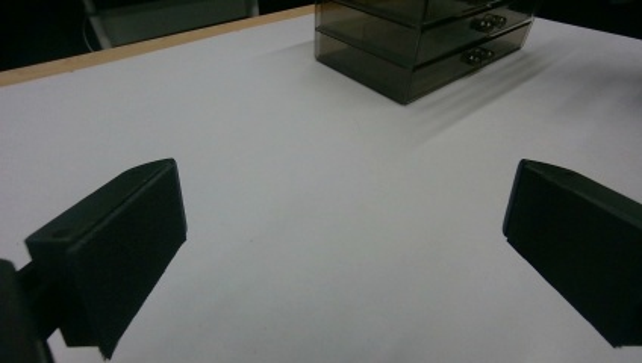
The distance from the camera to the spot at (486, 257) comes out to 18.6 cm.
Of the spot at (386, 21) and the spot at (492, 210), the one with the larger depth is the spot at (386, 21).
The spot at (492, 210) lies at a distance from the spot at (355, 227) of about 9.2 cm.
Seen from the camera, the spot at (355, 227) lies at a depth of 20.0 cm.
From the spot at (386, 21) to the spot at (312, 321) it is 24.7 cm.
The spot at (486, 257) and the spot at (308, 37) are 36.5 cm apart.
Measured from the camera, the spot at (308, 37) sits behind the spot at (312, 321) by 28.2 cm.
